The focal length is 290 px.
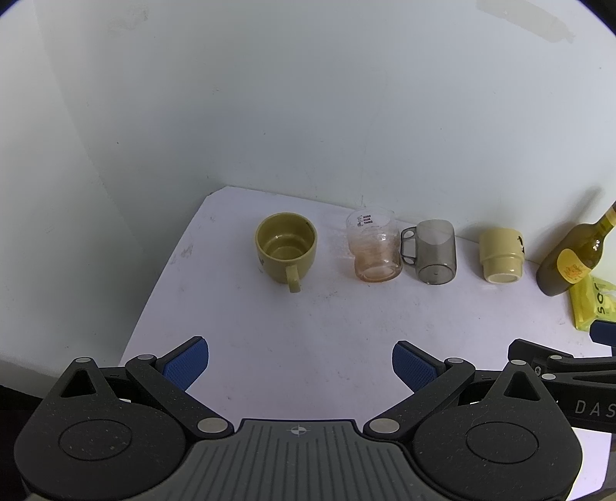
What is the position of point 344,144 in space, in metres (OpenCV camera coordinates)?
(0.072, -0.205, 0.425)

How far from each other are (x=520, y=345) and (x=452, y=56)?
0.36m

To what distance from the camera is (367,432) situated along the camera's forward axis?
0.06 metres

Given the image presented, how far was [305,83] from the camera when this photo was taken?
1.152 feet

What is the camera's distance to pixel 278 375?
0.38 metres

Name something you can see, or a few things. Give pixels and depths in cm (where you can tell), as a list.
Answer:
- yellow tissue pack [591,304]
- clear glass [374,245]
- cream cup [500,255]: 40.5 cm
- white table [308,328]: 41.3 cm
- grey translucent mug [432,251]: 43.6 cm
- olive mug [286,251]: 46.5 cm

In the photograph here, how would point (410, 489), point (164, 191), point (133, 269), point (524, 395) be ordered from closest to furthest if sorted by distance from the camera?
point (410, 489) → point (524, 395) → point (164, 191) → point (133, 269)

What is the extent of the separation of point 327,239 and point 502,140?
1.134 ft

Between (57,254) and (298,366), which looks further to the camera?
(57,254)

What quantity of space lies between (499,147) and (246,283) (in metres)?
0.46

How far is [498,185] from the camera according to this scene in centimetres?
39.0

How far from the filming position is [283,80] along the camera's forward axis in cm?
35.3

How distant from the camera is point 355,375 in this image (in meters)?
0.38

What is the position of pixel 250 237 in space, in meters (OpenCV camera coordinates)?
(-0.084, -0.062, 0.497)

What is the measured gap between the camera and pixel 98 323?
71.8 cm

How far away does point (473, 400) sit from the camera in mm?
83

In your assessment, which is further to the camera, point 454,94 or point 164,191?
point 164,191

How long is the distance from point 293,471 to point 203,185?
0.61 metres
